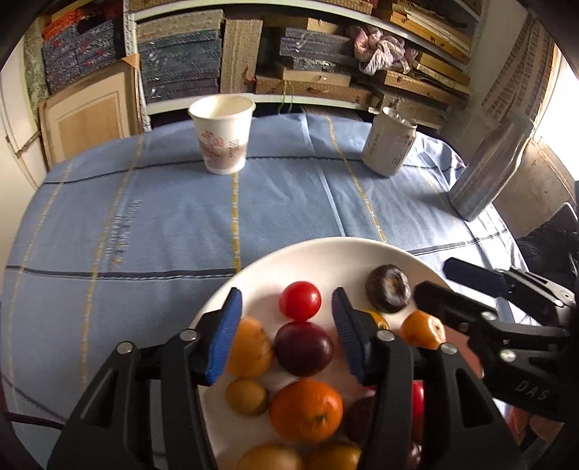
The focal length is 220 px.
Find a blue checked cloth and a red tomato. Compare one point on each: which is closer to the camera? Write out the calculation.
Blue checked cloth: pixel (123, 245), depth ~ 18.6 cm
Red tomato: pixel (300, 300), depth ~ 14.5 cm
Comparison: 14.5 < 18.6
Answer: red tomato
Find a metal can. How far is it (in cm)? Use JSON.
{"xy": [391, 139], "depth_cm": 25.0}
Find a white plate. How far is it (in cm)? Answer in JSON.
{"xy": [332, 263], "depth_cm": 17.6}
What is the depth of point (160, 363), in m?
0.06
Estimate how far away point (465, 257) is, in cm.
23.4
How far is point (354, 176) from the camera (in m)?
0.29
